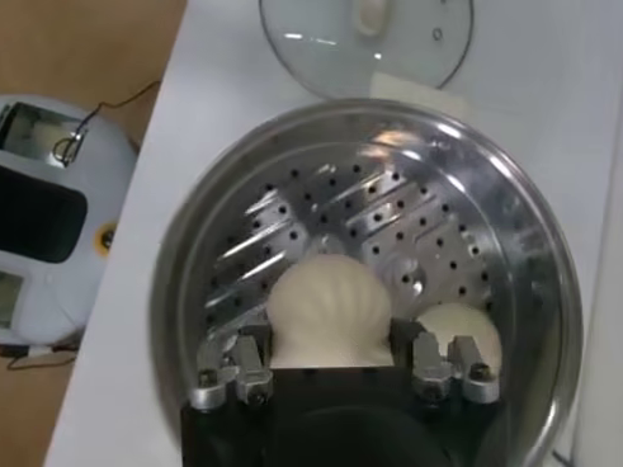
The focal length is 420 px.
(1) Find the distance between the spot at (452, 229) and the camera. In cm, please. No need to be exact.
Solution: 37 cm
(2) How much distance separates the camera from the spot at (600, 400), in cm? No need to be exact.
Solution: 49 cm
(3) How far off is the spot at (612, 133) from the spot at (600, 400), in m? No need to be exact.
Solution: 0.35 m
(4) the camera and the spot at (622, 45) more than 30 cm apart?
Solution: yes
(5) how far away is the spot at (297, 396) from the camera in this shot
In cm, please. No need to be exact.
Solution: 15 cm
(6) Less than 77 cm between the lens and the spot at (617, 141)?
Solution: yes
